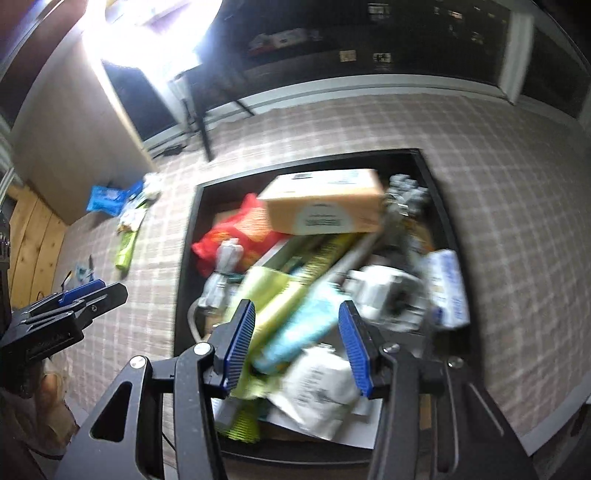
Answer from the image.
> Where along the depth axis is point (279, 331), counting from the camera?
18.7 centimeters.
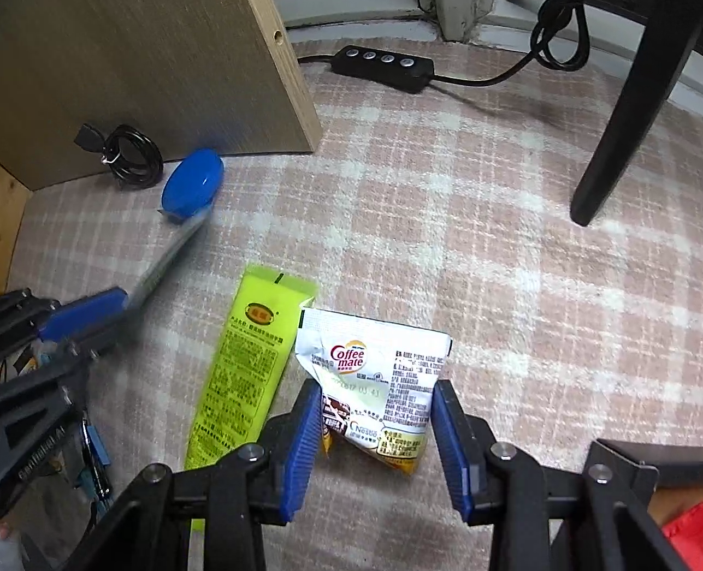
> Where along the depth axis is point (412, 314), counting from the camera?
18.0 centimeters.
